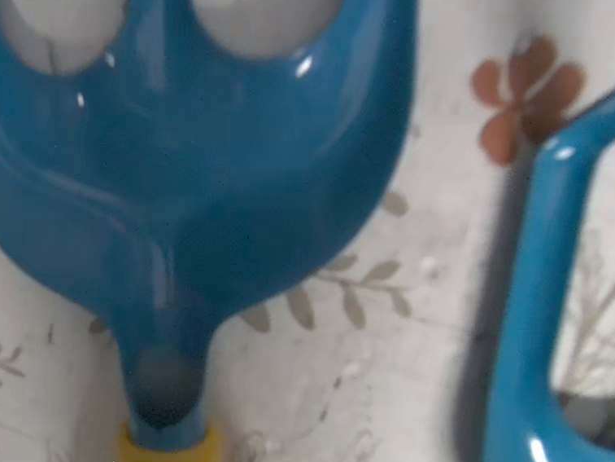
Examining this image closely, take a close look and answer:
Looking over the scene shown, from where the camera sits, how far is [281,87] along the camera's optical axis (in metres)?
0.09

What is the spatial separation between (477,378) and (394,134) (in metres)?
0.04

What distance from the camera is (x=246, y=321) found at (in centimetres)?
9.8

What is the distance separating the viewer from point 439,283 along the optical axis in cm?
10.1

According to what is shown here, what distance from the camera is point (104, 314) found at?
0.09m

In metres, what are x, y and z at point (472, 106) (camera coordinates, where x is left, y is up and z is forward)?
(-0.023, 0.018, 0.097)

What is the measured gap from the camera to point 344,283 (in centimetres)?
9.9

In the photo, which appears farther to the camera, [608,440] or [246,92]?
[608,440]

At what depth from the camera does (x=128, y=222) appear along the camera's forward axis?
0.290 ft

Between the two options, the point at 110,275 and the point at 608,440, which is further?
the point at 608,440

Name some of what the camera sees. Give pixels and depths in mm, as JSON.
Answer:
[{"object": "blue fork", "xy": [175, 156], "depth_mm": 88}]

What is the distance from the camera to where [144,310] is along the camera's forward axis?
0.09 meters

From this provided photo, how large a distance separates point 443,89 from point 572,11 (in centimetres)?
1.9

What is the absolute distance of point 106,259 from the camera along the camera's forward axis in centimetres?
8.9

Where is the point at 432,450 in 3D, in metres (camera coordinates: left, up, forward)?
(-0.021, -0.037, 0.106)

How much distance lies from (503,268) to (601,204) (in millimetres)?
16

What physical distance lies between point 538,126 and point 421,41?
22 millimetres
